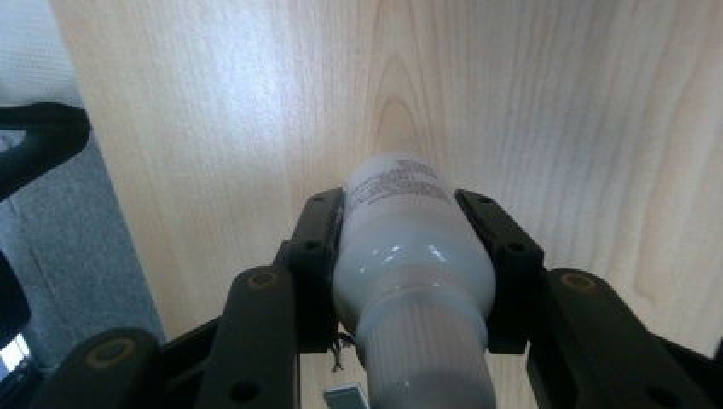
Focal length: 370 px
In this image, the depth of the surface at [507, 72] is roughly 14.1 centimetres.
In this image, the depth of the surface at [242, 195] is roughly 16.4 centimetres.
In this image, the depth of the surface at [290, 19] is roughly 13.5 centimetres.
In this image, the depth of the surface at [123, 164] is roughly 15.8 centimetres.
In this image, the depth of the surface at [531, 183] is roughly 15.9 centimetres.
